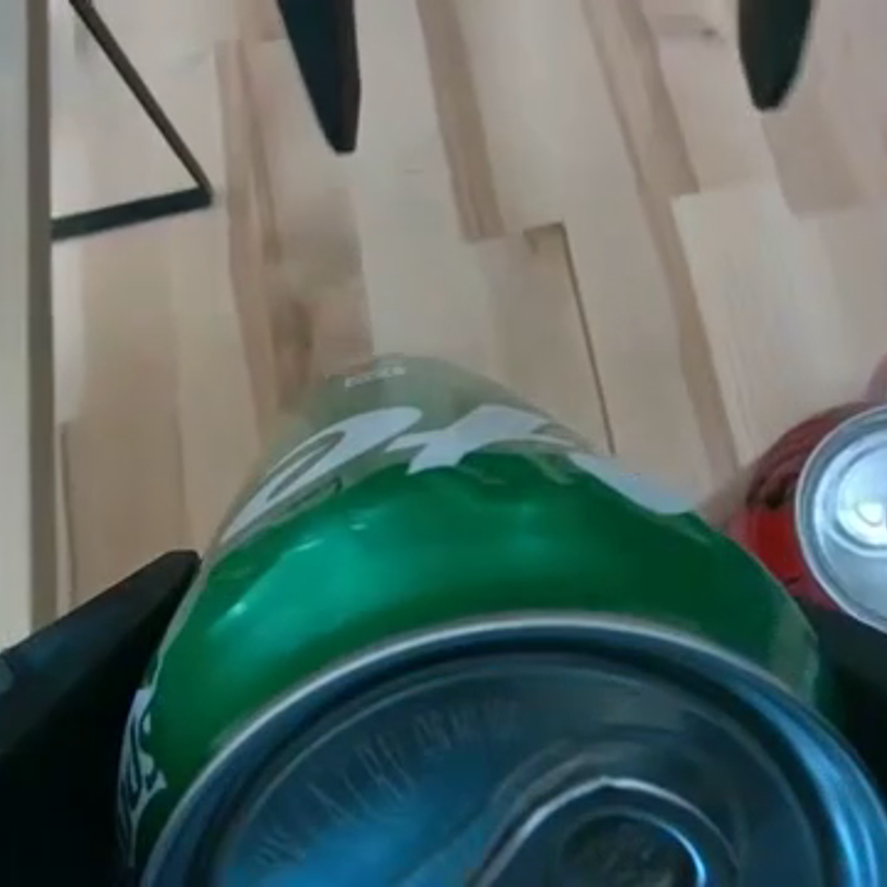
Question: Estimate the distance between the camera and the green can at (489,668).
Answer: 0.060 m

